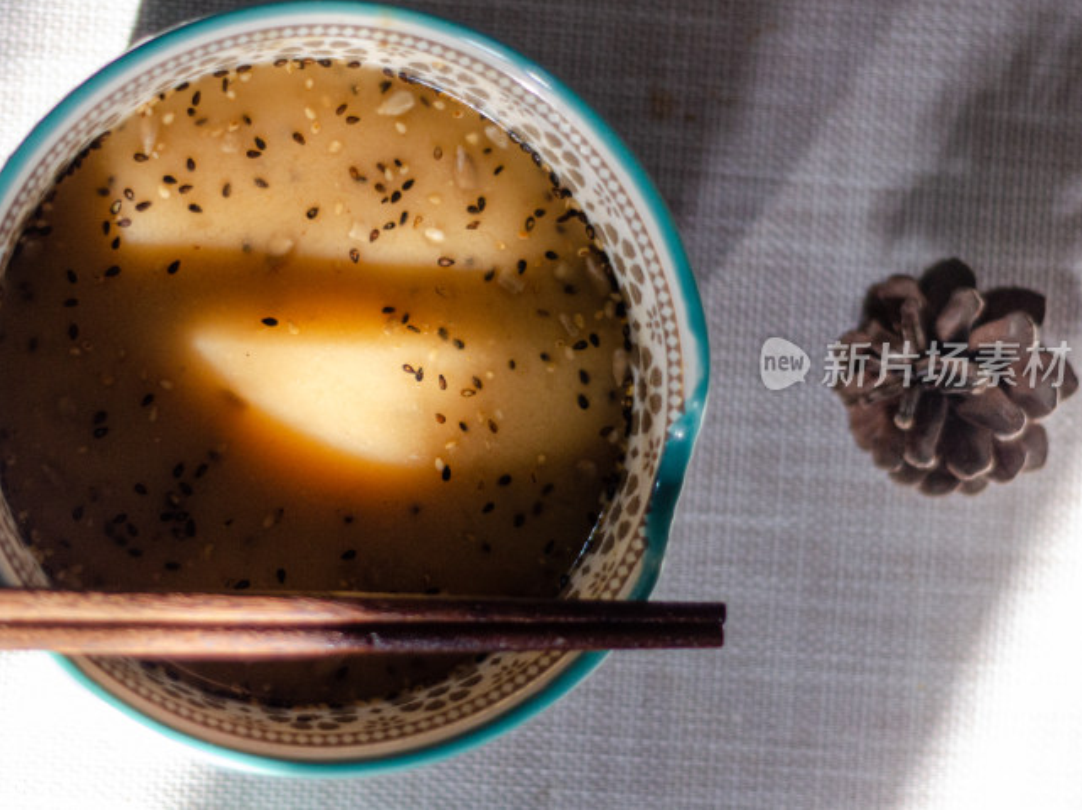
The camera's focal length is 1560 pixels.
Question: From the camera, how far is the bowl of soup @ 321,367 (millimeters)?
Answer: 410mm.

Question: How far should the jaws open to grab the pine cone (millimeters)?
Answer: 67mm.

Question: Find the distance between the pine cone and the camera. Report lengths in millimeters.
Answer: 451mm.

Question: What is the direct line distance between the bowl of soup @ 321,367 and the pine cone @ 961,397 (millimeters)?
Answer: 185mm.

